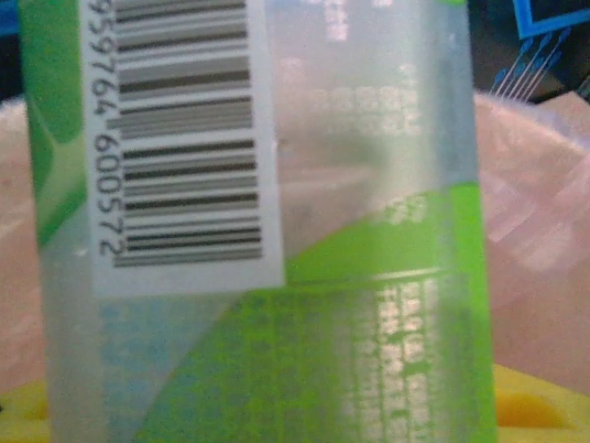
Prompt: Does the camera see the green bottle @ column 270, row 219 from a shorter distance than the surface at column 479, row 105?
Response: yes

